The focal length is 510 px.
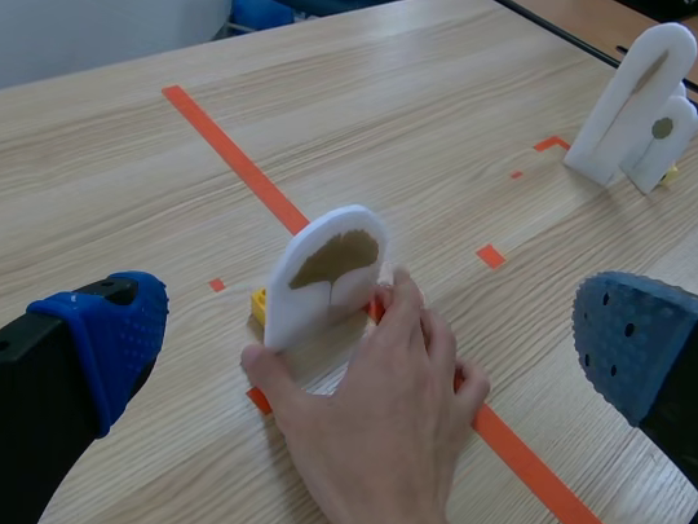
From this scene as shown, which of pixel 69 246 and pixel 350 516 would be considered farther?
pixel 69 246

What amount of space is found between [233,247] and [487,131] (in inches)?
12.12

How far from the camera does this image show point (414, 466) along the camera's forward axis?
24.0 centimetres

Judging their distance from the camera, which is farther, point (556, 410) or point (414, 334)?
point (556, 410)

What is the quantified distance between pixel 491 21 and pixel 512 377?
0.562 m

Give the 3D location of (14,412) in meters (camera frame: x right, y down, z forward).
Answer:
(-0.048, 0.021, 0.070)

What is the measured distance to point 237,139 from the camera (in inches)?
18.13

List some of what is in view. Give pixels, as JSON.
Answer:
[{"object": "small yellow block", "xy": [260, 303]}]

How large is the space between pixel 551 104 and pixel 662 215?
183 millimetres

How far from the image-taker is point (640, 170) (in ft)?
1.673

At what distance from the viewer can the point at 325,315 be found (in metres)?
0.330

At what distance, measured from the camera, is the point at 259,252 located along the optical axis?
379 millimetres

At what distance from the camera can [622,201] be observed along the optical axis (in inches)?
19.64

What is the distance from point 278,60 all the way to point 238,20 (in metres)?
1.402

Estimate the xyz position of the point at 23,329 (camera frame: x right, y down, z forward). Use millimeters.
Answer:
(-52, 11, 78)

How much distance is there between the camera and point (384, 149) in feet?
1.596

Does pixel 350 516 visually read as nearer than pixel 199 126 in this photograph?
Yes

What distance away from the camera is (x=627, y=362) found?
10.0cm
